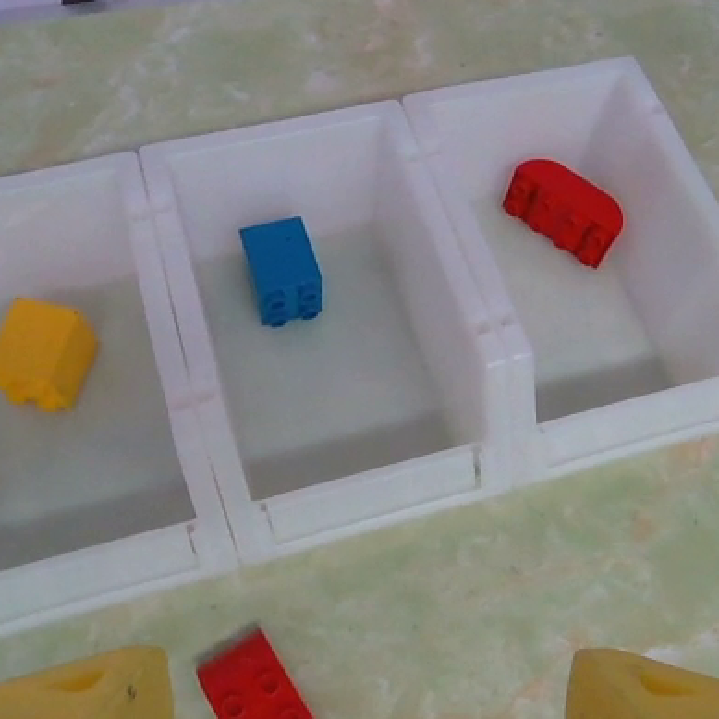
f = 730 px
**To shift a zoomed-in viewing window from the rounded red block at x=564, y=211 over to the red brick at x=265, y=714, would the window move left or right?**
Left

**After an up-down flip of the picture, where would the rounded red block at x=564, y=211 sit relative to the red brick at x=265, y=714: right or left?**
Right

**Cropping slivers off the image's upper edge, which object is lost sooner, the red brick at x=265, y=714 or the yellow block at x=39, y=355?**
The yellow block

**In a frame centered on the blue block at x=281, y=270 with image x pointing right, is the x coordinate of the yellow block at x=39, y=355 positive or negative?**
Negative

